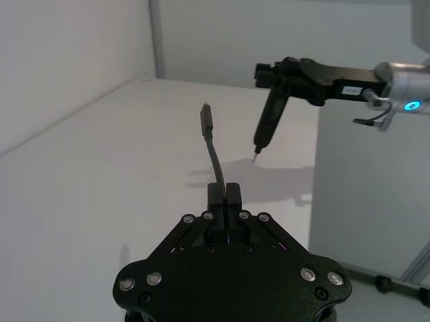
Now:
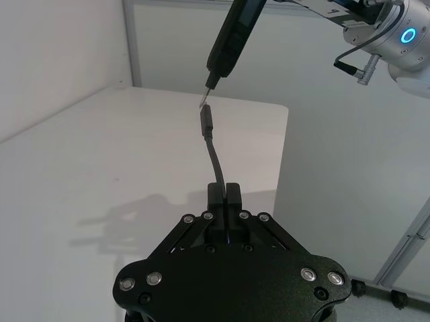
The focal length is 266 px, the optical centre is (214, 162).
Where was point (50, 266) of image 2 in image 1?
[92, 257]
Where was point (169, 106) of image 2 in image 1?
[195, 98]
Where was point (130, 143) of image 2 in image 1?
[160, 136]
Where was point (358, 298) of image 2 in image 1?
[384, 295]
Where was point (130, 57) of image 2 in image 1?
[153, 48]
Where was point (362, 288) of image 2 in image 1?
[388, 285]
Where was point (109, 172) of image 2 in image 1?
[142, 165]
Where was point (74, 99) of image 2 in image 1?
[101, 92]
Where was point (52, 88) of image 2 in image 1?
[81, 81]
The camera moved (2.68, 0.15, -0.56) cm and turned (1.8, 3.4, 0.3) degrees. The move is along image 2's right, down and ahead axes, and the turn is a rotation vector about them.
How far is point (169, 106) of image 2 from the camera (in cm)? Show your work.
Same point in image 1: (195, 98)
Lens distortion: small
Without the rotation = (195, 98) rotated by (-1.8, -3.4, -0.3) degrees = (179, 107)
Parallax in x = 179 - 169 = 10 px
Pixels from centre = 179 - 214 = -35 px
Depth = (focal length × move right - pixels from centre × move ahead) / parallax = (266 × 2.68 - (-35) × (-0.56)) / 10 = (712.88 - 19.6) / 10 = 693.28 / 10 = 69.3 cm
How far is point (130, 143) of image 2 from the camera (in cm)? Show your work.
Same point in image 1: (160, 136)
Lens distortion: small
Without the rotation = (160, 136) rotated by (-1.8, -3.4, -0.3) degrees = (143, 144)
Parallax in x = 143 - 130 = 13 px
Pixels from centre = 143 - 214 = -71 px
Depth = (focal length × move right - pixels from centre × move ahead) / parallax = (266 × 2.68 - (-71) × (-0.56)) / 13 = (712.88 - 39.76) / 13 = 673.12 / 13 = 51.8 cm
